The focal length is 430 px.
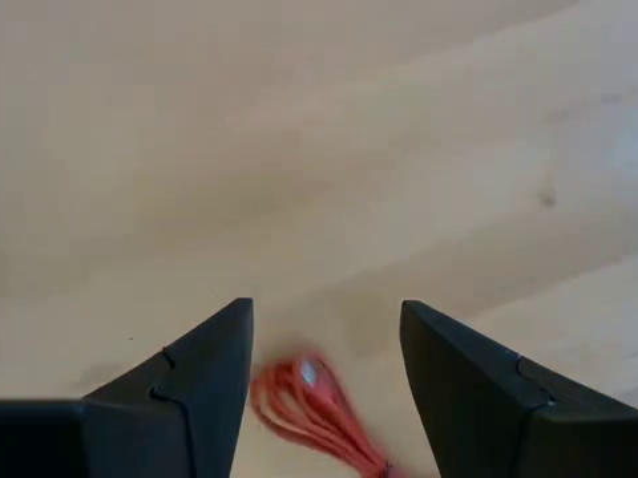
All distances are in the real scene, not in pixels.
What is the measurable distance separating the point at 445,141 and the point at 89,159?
172mm

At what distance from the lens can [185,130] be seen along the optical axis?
0.628 feet

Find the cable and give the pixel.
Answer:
[309, 406]

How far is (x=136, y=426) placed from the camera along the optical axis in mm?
42

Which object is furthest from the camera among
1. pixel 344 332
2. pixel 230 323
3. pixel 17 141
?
pixel 344 332

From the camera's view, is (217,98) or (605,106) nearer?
(217,98)

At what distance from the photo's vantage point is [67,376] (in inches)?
8.07

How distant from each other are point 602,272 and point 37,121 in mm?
314

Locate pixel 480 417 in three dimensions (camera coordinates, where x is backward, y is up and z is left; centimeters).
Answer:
(-7.2, -2.9, -2.6)

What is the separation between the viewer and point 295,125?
203mm

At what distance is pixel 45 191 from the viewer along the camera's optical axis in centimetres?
18.3

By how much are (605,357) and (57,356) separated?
324 millimetres

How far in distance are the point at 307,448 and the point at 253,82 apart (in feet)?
0.665

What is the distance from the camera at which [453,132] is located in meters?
0.224

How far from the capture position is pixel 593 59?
0.763ft

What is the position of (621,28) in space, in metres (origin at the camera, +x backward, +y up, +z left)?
(-0.232, 0.108, -0.154)

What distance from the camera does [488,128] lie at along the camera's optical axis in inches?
8.98

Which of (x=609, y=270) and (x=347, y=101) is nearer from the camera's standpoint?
(x=347, y=101)
